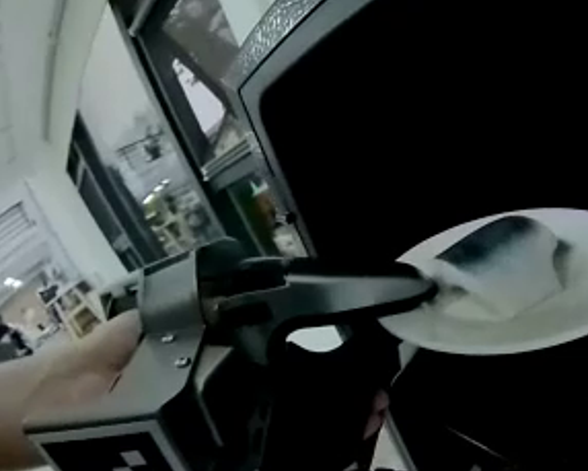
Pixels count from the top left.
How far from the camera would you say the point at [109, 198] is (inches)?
104.1 inches
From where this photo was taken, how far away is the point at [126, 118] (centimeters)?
188.4 centimeters
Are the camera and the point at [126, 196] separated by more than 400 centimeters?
no
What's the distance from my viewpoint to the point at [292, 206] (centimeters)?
21.8 centimeters
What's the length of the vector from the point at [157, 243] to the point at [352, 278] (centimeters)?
285.8 centimeters
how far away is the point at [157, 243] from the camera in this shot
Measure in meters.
2.727 meters
